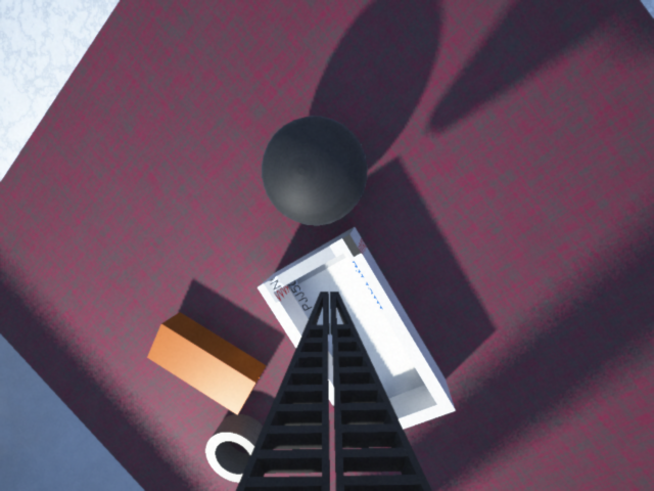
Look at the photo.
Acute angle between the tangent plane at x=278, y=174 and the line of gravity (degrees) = 65
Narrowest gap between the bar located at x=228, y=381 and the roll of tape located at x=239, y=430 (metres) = 0.02
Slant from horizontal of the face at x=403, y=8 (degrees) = 0
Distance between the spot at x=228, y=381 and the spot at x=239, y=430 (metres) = 0.05
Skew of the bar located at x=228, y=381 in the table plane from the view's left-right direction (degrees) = 29
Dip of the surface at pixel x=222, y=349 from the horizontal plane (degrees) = 90
